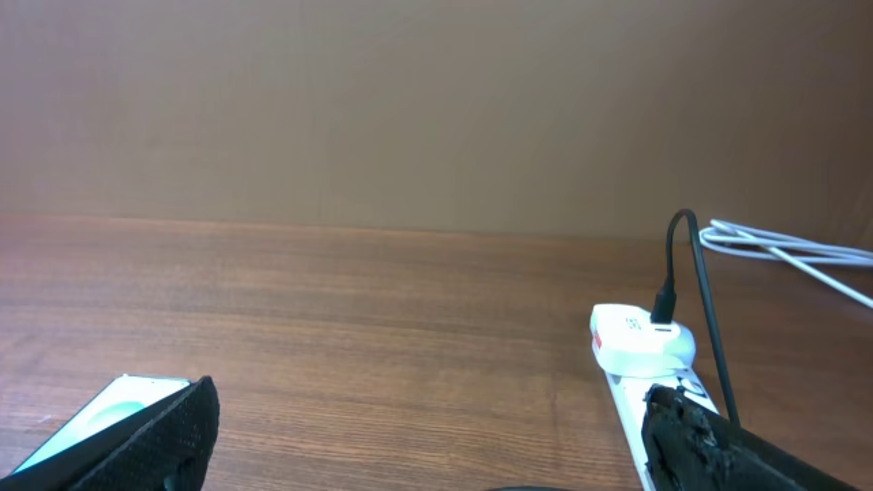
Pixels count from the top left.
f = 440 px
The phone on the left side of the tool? yes
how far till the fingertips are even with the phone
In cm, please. around 18.6 cm
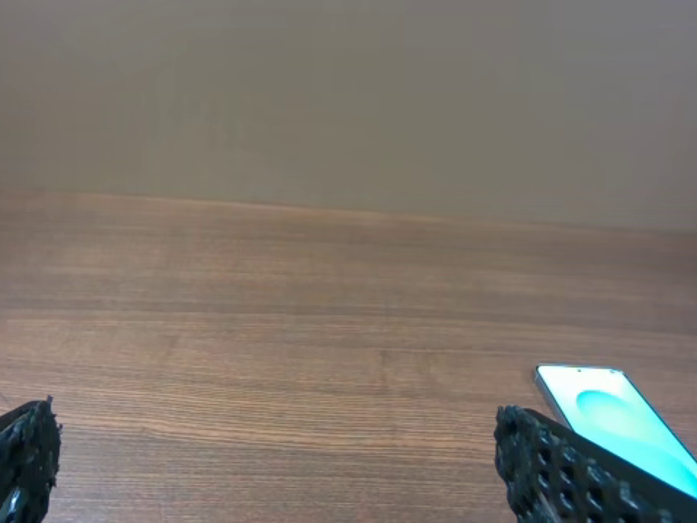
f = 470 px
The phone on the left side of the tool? no
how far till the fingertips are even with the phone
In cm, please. around 18.1 cm
